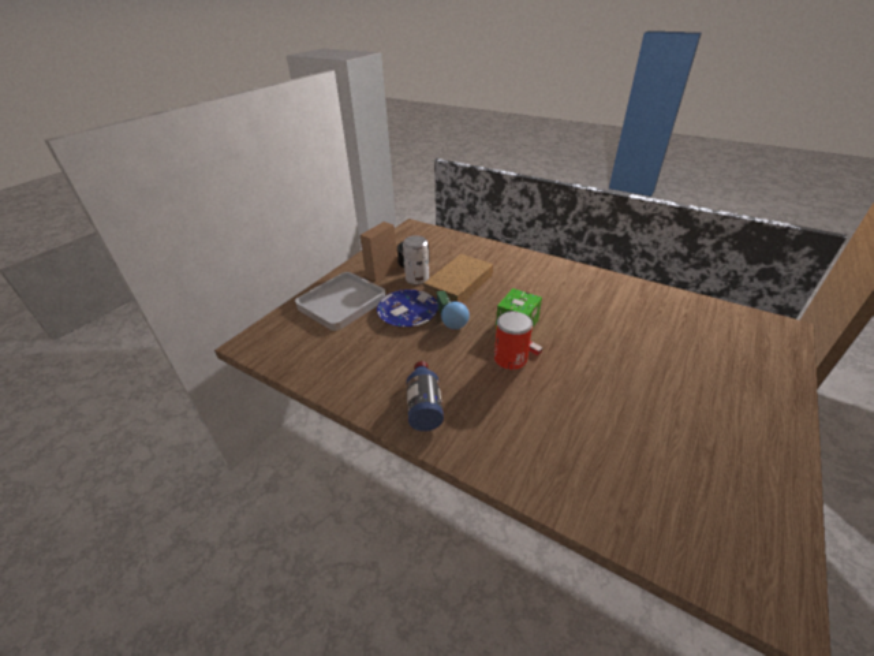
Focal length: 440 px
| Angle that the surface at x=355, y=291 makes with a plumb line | 89° |
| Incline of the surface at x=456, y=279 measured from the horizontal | 0° |
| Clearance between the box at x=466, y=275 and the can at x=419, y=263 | 1.2 inches |
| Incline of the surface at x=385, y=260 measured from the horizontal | 90° |
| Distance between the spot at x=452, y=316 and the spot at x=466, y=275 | 7.9 inches |
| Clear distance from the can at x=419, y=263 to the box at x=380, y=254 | 2.2 inches |
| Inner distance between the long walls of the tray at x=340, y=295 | 6.0 inches |
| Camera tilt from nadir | 51° |
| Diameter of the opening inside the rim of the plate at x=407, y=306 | 5.9 inches |
